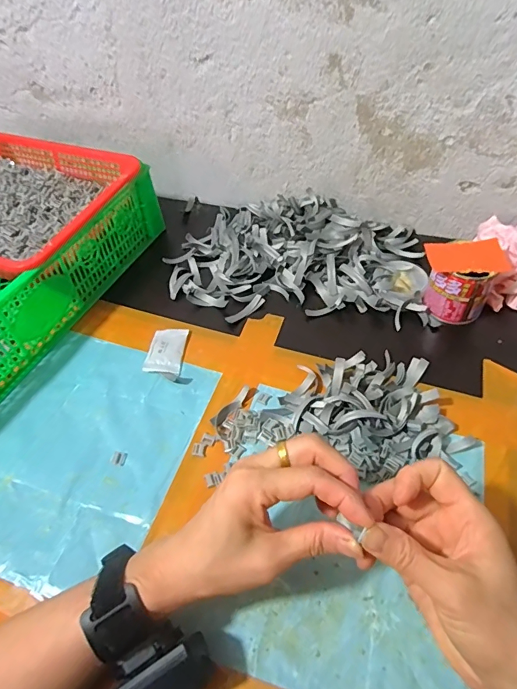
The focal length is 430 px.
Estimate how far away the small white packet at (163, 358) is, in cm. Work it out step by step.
Endpoints: (184, 329), (170, 380)
True size ≈ 6.0 cm
Size in pixels = √((184 − 170)² + (380 − 329)²) = 53 px
Distance from the camera = focal length × true size ÷ size in pixels = 430 × 6.0 ÷ 53 = 48.7 cm
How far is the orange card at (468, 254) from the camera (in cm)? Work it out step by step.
Endpoints: (426, 256), (507, 256)
True size ≈ 8.8 cm
Size in pixels = 507 − 426 = 81 px
Distance from the camera = focal length × true size ÷ size in pixels = 430 × 8.8 ÷ 81 = 46.7 cm
